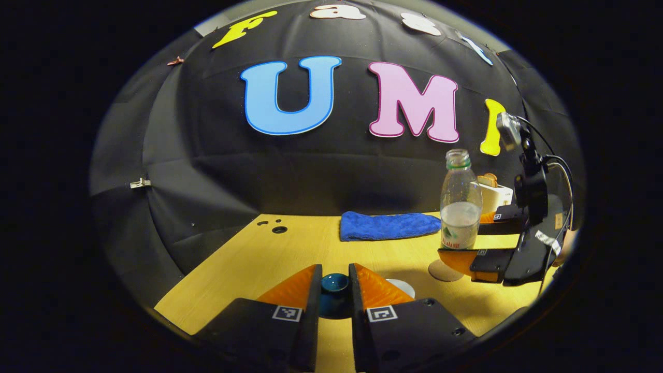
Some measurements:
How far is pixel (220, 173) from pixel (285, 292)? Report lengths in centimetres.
Around 63.0 cm.
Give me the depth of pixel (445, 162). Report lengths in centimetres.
About 53.1 cm from the camera.
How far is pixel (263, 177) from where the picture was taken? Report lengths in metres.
I'd say 0.571 m.
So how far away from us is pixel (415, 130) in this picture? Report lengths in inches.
It's about 19.1 in away.
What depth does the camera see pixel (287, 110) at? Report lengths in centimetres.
I'd estimate 44.8 cm.
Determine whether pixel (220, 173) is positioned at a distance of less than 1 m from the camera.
yep
